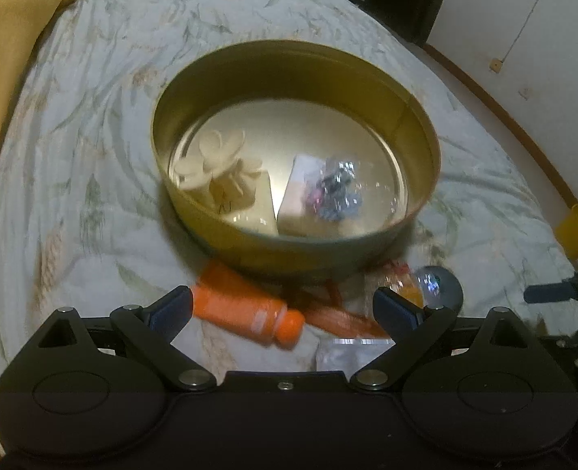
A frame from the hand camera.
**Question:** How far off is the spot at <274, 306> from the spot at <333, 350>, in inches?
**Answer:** Roughly 2.4 inches in a straight line.

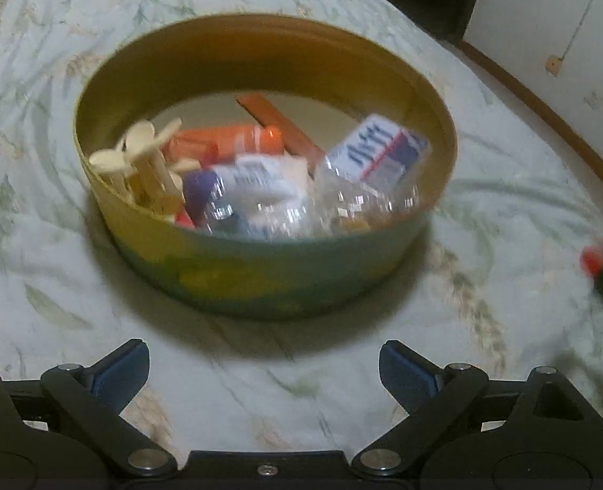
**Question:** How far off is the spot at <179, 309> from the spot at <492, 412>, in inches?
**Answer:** Roughly 8.1 inches in a straight line.

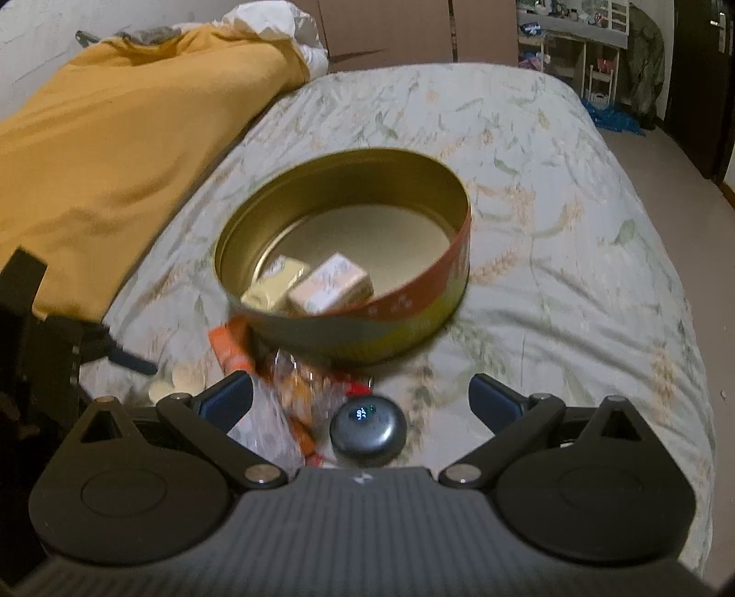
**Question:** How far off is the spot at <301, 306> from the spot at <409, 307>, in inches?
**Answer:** Roughly 4.3 inches in a straight line.

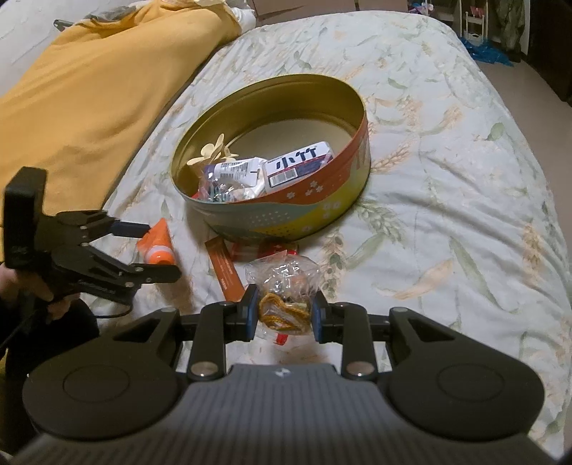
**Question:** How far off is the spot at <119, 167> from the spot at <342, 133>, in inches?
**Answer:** Roughly 17.7 inches in a straight line.

